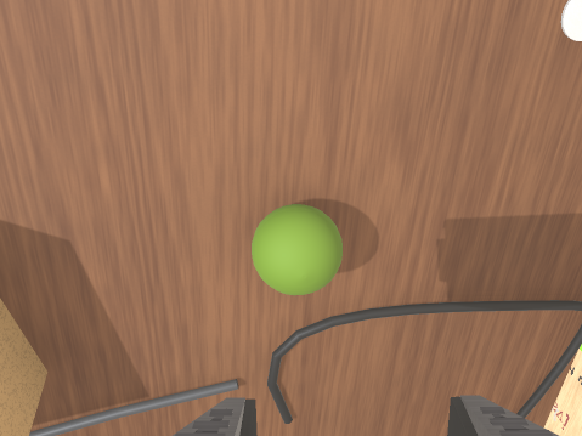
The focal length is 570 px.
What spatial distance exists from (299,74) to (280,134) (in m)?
0.026

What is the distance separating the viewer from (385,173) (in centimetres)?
25.7

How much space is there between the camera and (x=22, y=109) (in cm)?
22.1

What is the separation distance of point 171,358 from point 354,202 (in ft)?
0.417

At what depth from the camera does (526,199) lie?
0.903 feet

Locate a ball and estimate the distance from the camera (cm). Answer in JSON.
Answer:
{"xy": [297, 249], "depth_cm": 22.7}

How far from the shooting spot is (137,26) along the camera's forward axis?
211 mm

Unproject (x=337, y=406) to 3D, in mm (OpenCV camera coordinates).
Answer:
(28, 112, 333)

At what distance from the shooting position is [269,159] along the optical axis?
0.245 metres

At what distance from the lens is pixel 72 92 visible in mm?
220

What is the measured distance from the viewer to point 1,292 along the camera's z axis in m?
0.260

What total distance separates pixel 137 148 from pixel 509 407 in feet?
0.921

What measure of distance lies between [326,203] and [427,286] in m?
0.077

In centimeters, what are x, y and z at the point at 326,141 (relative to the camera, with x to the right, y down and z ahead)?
(1.5, -3.3, 24.5)

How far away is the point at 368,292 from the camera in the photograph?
0.955 feet
